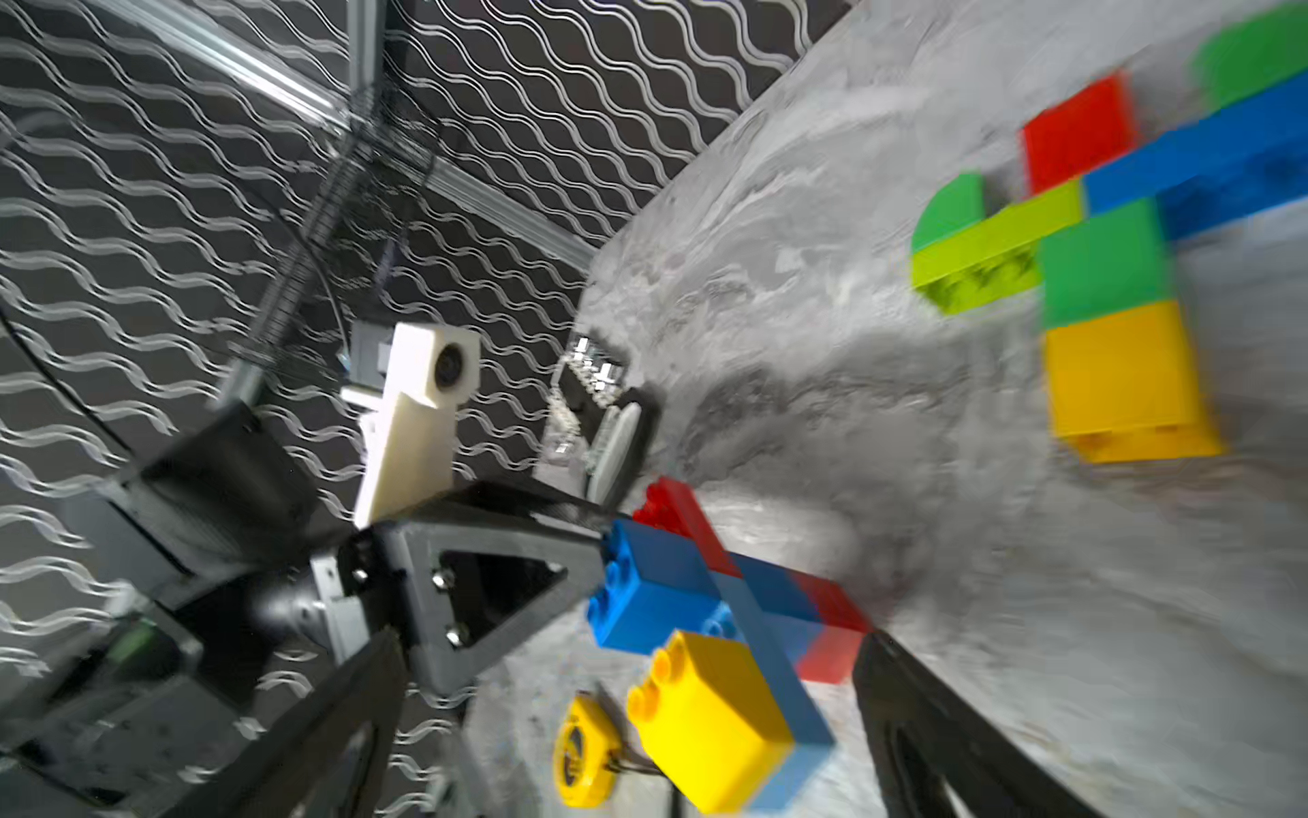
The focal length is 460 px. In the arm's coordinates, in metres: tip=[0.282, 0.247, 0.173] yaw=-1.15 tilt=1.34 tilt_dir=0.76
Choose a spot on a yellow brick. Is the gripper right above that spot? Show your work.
Yellow brick: at (707, 729)
Going straight down, the gripper lands at: (1002, 732)
Gap right in the picture: about -0.024 m
Gap up in the picture: about -0.006 m
Picture right, in the arm's axes = (cos(yaw), sin(yaw)) = (cos(-1.15), sin(-1.15)) = (0.408, -0.913)
Picture up, in the arm's axes = (-sin(yaw), cos(yaw)) = (0.913, 0.408)
Move = gap right * picture right + gap up * picture up = -0.024 * (0.408, -0.913) + (-0.006) * (0.913, 0.408) = (-0.015, 0.019) m
Target = tip + move = (0.282, 0.247) + (-0.015, 0.019) = (0.267, 0.266) m
Length of the move = sqrt((-0.015)^2 + 0.019^2) = 0.024 m
Lined up (within 0.02 m)? 0.024 >= 0.02, so no
